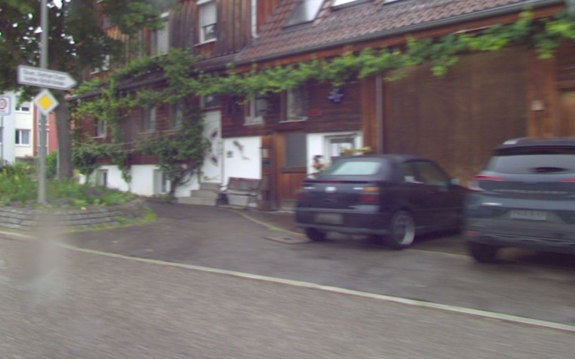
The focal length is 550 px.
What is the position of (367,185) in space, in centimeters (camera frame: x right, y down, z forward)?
(110, 8, 798)

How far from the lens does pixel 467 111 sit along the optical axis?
1133 centimetres

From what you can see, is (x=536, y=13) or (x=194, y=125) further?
(x=194, y=125)

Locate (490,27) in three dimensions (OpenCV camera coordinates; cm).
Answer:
(365, -270, 1044)

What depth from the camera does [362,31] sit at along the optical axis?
12.2 meters

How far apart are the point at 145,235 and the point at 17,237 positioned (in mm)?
2216

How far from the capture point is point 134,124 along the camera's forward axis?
18.4 m

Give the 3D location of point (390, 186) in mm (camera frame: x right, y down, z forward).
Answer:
(1388, 78, 7797)

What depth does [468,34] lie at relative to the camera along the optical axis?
1100 cm

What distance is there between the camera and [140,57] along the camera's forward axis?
1815cm

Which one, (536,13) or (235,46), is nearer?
(536,13)

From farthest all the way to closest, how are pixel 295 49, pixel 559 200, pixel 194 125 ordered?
pixel 194 125
pixel 295 49
pixel 559 200

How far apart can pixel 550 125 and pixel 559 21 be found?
5.76 ft

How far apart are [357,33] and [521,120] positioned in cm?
381

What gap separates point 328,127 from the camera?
1303cm

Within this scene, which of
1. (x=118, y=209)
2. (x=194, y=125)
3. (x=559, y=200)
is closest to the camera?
(x=559, y=200)

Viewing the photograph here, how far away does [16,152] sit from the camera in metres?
43.3

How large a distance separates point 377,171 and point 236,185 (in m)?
7.72

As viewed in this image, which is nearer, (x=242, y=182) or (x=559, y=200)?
(x=559, y=200)

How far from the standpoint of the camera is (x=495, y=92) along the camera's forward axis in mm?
11008

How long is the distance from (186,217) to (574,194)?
819 cm

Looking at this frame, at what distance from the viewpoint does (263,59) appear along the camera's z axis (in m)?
13.9

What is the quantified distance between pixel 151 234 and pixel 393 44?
629cm
